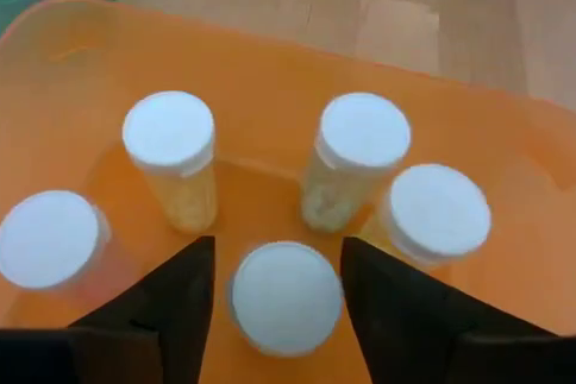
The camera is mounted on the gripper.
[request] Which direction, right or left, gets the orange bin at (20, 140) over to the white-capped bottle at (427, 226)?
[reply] right
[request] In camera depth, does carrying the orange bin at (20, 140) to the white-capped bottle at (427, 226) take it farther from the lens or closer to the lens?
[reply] closer
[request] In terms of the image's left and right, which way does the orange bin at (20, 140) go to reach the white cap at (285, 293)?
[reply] right
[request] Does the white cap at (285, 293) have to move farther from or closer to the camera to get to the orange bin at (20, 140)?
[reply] farther
